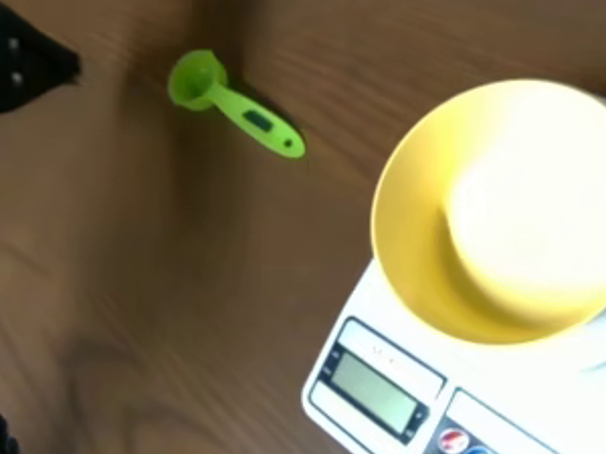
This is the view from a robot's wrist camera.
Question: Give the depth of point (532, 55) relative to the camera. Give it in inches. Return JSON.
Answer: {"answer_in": 15.0}

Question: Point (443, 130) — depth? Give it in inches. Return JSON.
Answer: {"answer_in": 12.2}

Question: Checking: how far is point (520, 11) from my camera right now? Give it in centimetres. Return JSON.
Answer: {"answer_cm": 39.5}

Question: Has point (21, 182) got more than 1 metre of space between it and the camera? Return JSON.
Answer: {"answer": false}

